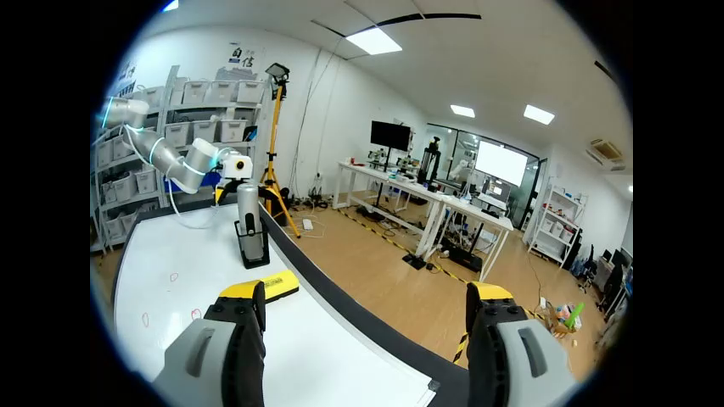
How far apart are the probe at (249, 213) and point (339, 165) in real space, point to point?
roughly 2.35 metres
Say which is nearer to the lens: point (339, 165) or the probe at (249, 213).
the probe at (249, 213)
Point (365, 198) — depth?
roughly 3.57 metres
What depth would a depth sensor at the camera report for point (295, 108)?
roughly 2.21 metres
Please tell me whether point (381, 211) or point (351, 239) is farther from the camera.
point (381, 211)
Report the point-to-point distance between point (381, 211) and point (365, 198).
roughly 1.04 metres
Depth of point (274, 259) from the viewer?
roughly 0.41 metres
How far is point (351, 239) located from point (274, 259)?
roughly 1.69 metres
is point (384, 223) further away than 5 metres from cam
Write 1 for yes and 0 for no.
0
